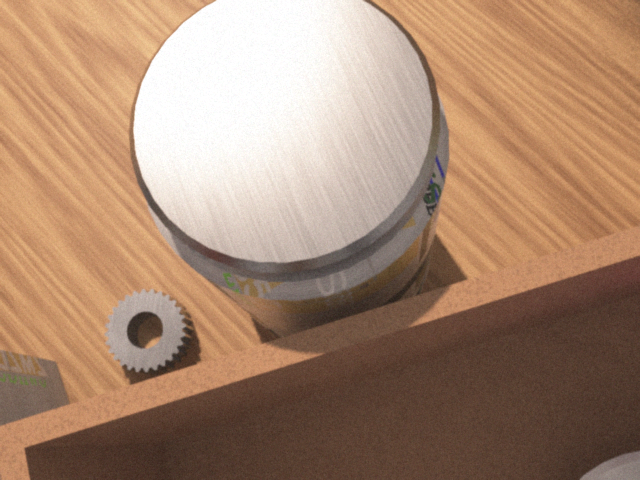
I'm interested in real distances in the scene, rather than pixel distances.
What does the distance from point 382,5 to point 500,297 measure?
0.654 feet

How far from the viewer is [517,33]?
0.334m

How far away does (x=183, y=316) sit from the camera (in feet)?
0.995

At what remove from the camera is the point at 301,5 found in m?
0.187

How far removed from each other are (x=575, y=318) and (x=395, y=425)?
83mm

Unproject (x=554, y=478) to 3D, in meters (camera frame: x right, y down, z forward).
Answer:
(0.088, 0.090, 0.284)

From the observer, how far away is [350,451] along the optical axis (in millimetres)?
294

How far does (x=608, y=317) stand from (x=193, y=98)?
194 millimetres

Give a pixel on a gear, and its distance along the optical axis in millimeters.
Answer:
(130, 325), 308 millimeters

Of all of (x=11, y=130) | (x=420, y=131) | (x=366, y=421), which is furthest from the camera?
(x=11, y=130)

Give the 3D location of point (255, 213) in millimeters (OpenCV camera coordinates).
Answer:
(-15, -6, 175)

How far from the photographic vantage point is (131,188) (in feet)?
1.095

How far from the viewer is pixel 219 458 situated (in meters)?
0.298

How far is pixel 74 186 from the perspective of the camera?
0.337m

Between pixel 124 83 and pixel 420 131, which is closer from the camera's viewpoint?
pixel 420 131

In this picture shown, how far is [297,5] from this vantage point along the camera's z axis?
187 mm

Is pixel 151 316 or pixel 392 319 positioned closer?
pixel 392 319
